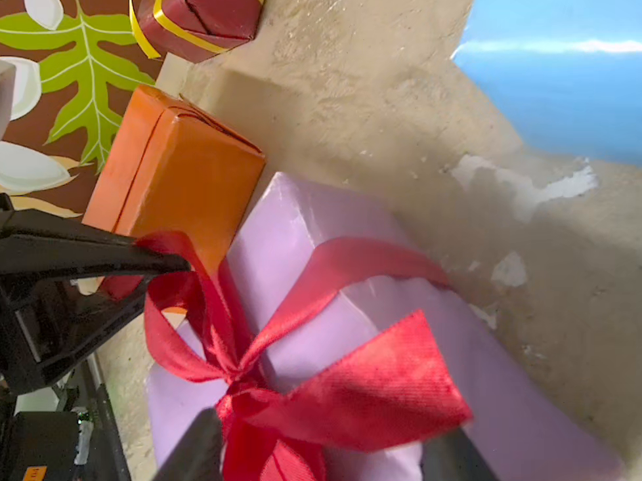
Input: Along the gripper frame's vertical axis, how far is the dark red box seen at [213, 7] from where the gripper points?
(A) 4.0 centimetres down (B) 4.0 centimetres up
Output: B
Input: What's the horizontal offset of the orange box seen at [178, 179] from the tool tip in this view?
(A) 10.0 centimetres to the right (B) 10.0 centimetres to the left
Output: B
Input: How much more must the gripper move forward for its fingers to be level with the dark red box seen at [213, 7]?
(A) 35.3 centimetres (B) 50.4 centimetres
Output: A
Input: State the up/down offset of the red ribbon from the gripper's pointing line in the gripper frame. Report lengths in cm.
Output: 0.7 centimetres up.
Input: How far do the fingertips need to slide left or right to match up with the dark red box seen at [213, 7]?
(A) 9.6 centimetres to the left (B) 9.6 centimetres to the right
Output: A
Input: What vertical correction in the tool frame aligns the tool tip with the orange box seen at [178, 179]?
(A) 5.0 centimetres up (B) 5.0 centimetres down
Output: B
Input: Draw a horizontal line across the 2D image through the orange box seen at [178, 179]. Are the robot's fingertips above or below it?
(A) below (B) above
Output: A
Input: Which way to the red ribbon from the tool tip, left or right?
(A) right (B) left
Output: A
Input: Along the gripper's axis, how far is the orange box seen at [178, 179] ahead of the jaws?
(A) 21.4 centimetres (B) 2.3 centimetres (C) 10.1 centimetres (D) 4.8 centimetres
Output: A
